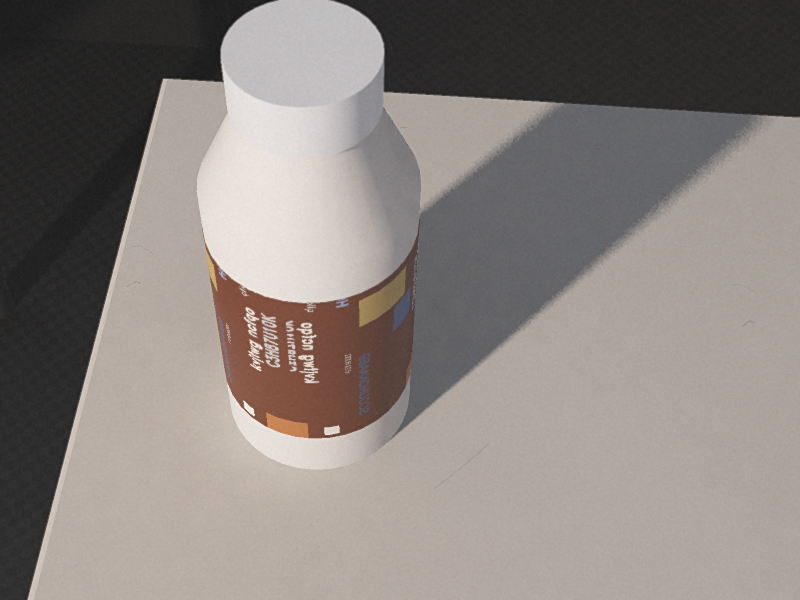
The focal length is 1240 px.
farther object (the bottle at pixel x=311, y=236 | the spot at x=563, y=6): The spot at x=563, y=6
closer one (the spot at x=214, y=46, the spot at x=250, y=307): The spot at x=250, y=307
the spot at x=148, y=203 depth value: 357 millimeters
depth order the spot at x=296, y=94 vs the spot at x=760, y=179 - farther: The spot at x=760, y=179
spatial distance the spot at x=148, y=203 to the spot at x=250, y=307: 111 millimeters
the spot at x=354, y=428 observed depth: 294 millimeters
